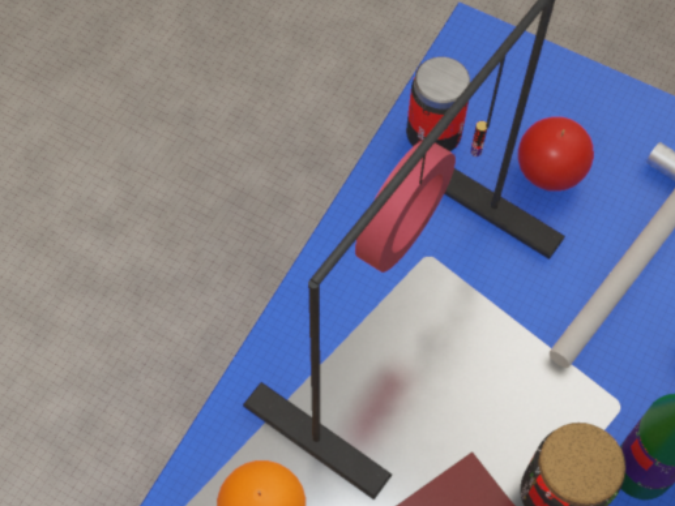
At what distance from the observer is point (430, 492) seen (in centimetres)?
115.4

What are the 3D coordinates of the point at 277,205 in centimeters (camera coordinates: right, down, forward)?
(-10.1, -8.0, 200.6)

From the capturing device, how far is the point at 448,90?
1234 mm

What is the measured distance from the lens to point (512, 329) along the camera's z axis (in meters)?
1.24

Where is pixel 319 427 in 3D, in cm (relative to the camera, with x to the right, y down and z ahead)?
(-1.7, 16.4, 112.8)

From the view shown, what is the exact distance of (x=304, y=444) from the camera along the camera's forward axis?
1.17 metres

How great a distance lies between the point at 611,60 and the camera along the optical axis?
2142 mm

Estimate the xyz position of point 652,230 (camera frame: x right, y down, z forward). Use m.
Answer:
(0.329, -0.024, 1.259)

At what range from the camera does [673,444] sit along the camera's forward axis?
3.364 ft

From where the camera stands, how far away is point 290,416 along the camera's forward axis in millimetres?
1178

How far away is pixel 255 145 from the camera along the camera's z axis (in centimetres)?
205.7

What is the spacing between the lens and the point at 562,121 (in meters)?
1.26
